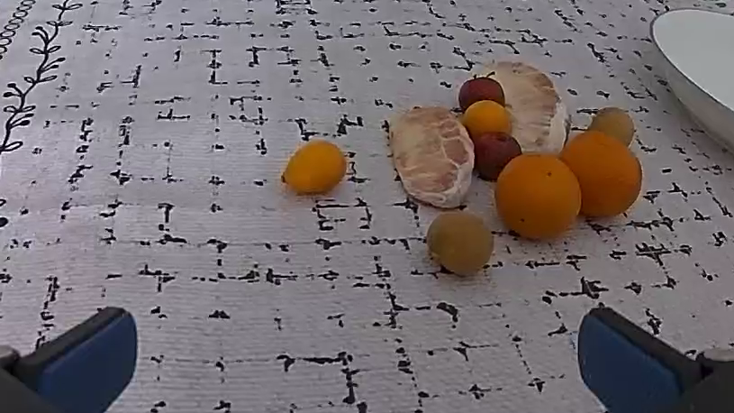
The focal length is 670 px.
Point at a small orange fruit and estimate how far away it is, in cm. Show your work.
Pixel: (539, 197)
Endpoints: (495, 196), (581, 196)
Size in the image = 581 - 495 = 86 px
Actual size ≈ 3.9 cm
Distance from the camera = focal length * actual size / size in the image = 670 * 3.9 / 86 = 30.4 cm
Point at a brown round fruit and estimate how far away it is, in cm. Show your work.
Pixel: (459, 243)
Endpoints: (436, 218), (484, 266)
Size in the image = sqrt((484 - 436)^2 + (266 - 218)^2) = 68 px
Actual size ≈ 2.8 cm
Distance from the camera = focal length * actual size / size in the image = 670 * 2.8 / 68 = 27.6 cm
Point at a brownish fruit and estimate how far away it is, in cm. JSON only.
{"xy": [494, 149], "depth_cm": 32.6}
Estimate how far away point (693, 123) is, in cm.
40.9
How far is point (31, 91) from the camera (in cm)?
34.7
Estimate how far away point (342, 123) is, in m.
0.351
